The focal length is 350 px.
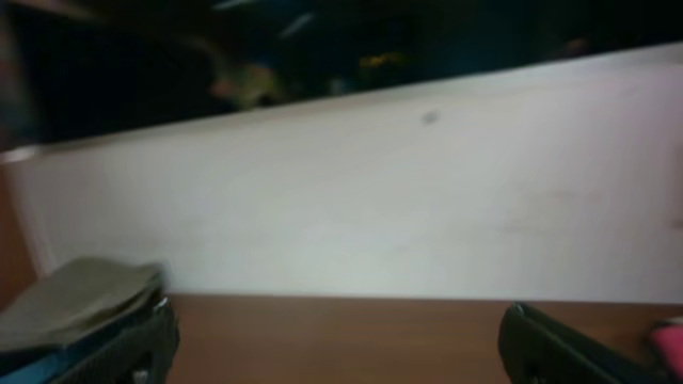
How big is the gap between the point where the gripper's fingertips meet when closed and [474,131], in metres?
0.554

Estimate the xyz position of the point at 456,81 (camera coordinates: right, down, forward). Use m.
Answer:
(0.195, -0.181, 0.572)

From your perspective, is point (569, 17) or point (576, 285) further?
point (576, 285)

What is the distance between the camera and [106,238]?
883mm

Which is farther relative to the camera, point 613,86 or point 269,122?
point 269,122

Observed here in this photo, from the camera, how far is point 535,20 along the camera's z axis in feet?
1.797

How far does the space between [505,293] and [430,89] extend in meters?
0.390

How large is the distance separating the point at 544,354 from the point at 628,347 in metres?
0.572

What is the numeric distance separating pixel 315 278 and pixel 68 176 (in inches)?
27.19

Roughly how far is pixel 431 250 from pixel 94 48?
0.877 m

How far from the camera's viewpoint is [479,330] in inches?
21.93

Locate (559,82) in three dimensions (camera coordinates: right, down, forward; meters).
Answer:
(0.342, -0.167, 0.531)

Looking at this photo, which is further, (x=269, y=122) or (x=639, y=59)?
(x=269, y=122)

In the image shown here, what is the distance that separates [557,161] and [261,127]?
0.529 m

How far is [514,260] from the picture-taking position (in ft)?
1.991

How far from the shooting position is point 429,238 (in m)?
0.642

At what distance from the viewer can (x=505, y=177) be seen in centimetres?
58.3

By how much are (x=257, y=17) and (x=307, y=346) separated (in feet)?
2.027

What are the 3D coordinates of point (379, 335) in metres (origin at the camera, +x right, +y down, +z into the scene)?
(0.068, 0.241, 0.575)

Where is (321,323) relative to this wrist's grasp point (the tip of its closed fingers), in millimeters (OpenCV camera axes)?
(-30, 208, 535)

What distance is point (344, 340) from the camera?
1.878ft

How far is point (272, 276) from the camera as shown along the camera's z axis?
0.759 metres

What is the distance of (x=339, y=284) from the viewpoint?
2.347 ft

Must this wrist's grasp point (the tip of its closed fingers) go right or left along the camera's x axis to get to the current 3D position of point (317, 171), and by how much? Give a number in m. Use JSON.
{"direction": "left", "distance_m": 0.040}

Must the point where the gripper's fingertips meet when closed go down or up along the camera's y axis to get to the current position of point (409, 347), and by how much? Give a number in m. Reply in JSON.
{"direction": "down", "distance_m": 0.210}
